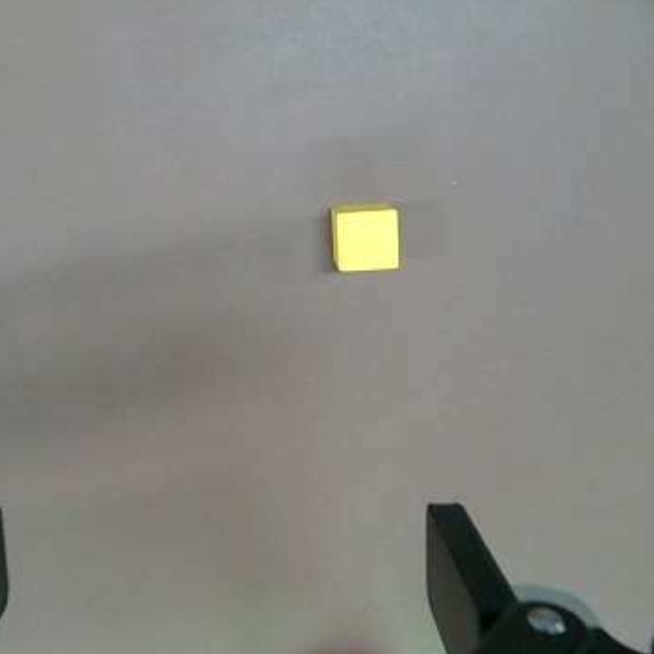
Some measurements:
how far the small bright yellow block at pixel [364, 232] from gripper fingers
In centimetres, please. about 44.2 centimetres
